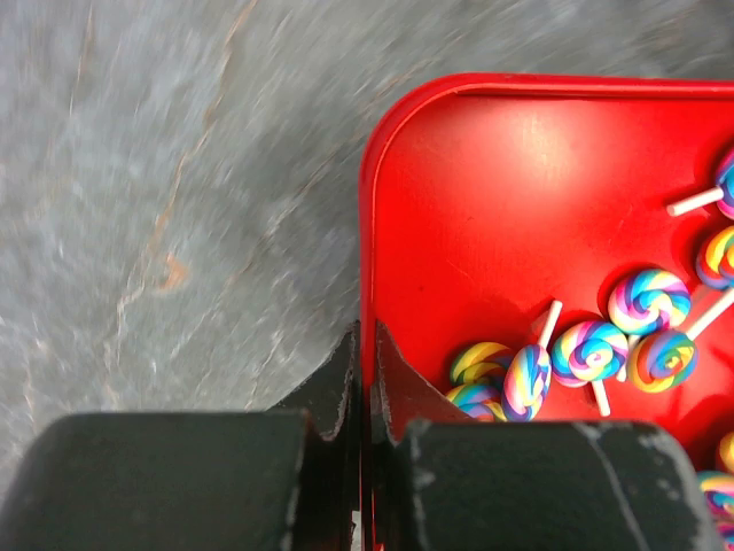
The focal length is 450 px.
How far off is the red tray located at x=482, y=195 from whoever took this picture? Tell me briefly. -> 144 mm, roughly.
How much extra distance from the camera does the point at x=204, y=39 have compared with the point at x=474, y=114? Tell me briefly. -> The point at x=204, y=39 is farther by 42 mm.
Depth reading at the point at x=703, y=309? Tell me briefly. -> Depth: 158 mm.
In this picture, how far from the camera is the point at x=189, y=332? Tell me briefly. -> Depth: 207 mm.
